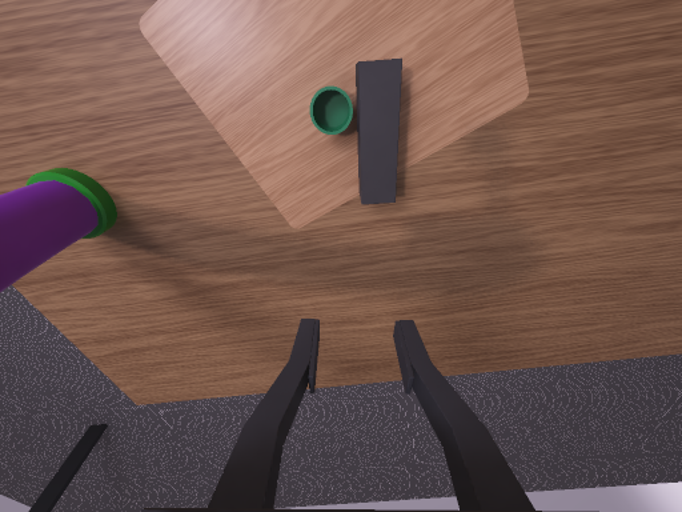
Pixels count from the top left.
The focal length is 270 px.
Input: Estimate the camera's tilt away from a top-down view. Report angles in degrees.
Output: 33 degrees
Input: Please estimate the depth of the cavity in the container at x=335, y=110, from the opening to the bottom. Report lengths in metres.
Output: 0.03m
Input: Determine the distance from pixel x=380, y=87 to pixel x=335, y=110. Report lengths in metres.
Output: 0.06m
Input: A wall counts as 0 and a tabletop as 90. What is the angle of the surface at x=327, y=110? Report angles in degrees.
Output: 90 degrees
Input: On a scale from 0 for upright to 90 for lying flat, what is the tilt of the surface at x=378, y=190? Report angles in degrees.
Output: 90 degrees
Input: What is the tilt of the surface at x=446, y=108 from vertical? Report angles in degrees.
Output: 90 degrees
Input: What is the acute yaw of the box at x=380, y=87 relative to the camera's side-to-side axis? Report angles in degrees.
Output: 86 degrees
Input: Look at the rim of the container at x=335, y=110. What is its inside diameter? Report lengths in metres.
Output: 0.04m
